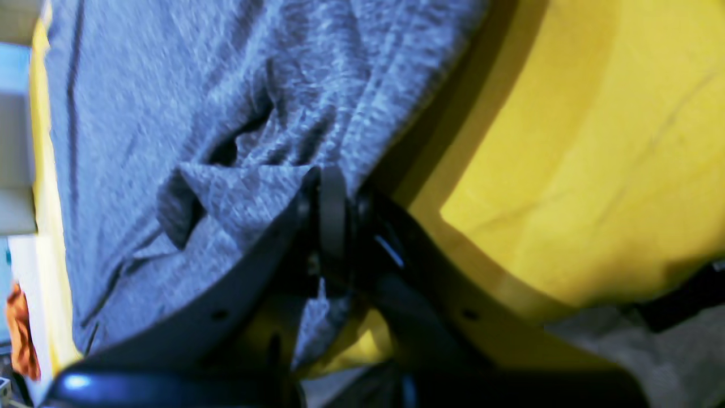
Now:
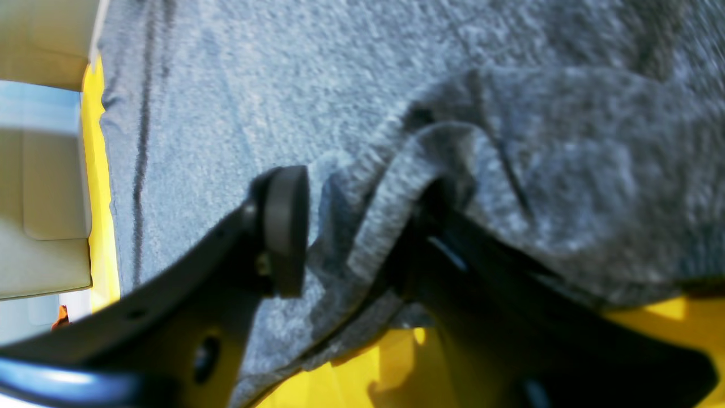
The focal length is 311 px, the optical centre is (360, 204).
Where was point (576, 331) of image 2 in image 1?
on the gripper
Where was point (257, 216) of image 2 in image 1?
on the gripper
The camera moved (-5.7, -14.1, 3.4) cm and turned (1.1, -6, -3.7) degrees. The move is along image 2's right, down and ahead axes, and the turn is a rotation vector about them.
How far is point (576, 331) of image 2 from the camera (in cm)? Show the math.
In image 1: it moves with the camera, so can't triangulate
Depth ≈ 5.0 cm
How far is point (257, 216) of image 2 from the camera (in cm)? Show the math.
In image 1: it moves with the camera, so can't triangulate
Depth ≈ 8.3 cm
